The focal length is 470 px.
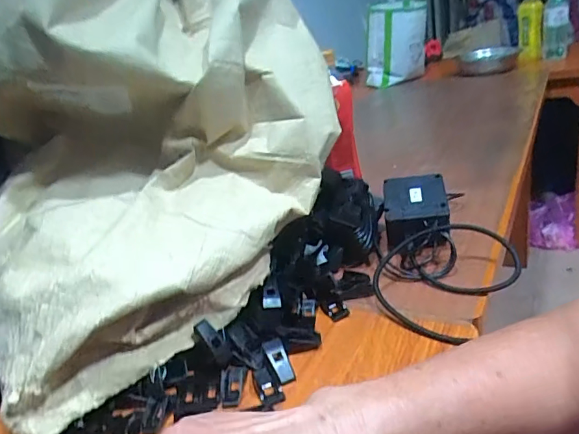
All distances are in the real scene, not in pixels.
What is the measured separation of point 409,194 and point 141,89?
1.063 ft

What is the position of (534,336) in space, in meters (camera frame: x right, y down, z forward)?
(0.153, 0.075, 0.294)

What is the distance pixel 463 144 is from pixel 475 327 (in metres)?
0.707

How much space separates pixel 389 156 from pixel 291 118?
1.740ft

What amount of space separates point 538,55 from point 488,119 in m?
0.442

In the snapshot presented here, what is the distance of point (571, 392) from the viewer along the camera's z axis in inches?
10.78

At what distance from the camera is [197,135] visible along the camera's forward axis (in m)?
0.517

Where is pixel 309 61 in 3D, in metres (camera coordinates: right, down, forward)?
(0.024, -0.185, 0.560)

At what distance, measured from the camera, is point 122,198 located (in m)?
0.482

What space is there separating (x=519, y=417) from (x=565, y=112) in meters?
1.497

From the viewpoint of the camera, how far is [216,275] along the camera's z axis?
41.4 cm

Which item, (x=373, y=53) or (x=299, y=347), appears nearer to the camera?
(x=299, y=347)

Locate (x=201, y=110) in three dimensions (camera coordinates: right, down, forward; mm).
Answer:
(-92, -111, 491)

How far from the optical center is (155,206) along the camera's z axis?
0.469 m

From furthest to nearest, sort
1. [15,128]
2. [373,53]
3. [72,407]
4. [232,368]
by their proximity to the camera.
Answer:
[373,53] > [15,128] > [232,368] > [72,407]

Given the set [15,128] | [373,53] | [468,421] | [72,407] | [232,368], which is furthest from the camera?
[373,53]

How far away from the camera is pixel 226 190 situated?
1.681 ft

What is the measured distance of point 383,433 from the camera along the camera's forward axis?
0.775 feet

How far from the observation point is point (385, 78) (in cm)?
173.7

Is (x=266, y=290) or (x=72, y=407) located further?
(x=266, y=290)

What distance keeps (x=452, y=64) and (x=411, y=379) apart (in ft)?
5.752

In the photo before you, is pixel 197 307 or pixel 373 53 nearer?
pixel 197 307

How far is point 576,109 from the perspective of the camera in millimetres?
1481
